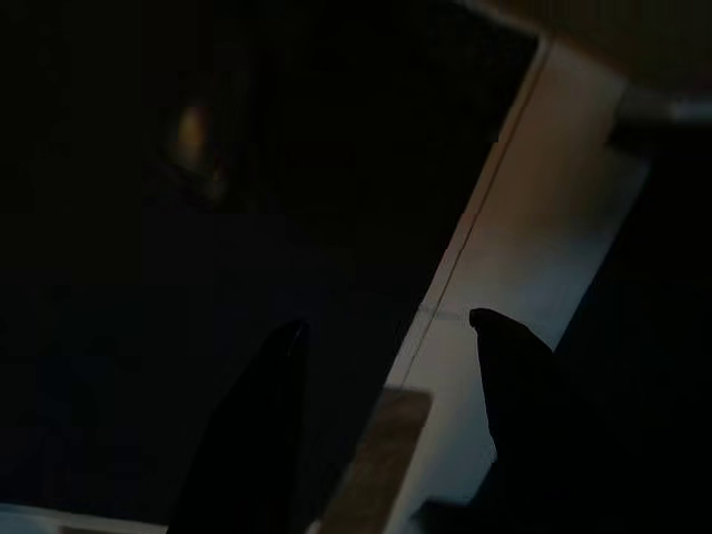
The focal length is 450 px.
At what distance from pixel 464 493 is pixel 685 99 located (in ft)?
2.50

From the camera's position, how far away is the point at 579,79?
2.049ft

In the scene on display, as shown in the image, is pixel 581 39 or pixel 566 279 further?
pixel 566 279

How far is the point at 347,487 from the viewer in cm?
81.4

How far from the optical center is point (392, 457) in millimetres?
818

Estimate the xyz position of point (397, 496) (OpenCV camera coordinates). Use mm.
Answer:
(72, 444, 846)

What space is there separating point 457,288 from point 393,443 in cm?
30.8

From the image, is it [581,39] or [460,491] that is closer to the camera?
[581,39]

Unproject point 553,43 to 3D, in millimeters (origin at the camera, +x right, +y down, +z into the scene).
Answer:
(247, -275, 573)

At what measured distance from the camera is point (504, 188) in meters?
0.70

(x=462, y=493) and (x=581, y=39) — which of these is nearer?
(x=581, y=39)

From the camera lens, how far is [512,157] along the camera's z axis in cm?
68.4

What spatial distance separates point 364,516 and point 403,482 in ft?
0.33

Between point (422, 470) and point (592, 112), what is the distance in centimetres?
67.6

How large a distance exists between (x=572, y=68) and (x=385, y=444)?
2.182 ft

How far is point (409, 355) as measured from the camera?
2.484 ft

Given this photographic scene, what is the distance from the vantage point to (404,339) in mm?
742

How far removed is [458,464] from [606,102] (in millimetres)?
672

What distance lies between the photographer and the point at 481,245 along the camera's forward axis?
0.72m

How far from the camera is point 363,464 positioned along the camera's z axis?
80.7cm

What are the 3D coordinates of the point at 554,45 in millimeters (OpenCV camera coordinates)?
(247, -273, 571)
